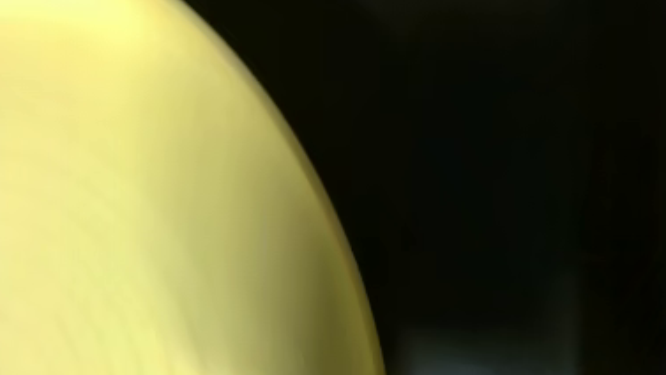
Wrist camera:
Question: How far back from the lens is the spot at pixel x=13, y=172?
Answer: 13 cm

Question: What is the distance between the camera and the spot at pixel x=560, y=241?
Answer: 11 cm

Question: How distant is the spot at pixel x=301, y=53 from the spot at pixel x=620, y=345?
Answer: 9 cm

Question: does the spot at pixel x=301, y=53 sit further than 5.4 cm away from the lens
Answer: Yes

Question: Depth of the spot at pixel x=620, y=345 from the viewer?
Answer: 11 cm

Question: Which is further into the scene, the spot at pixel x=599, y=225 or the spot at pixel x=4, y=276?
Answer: The spot at pixel x=4, y=276

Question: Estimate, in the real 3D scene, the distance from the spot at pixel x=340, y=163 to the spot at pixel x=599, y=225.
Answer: 5 cm

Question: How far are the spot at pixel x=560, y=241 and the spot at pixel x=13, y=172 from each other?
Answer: 12 cm

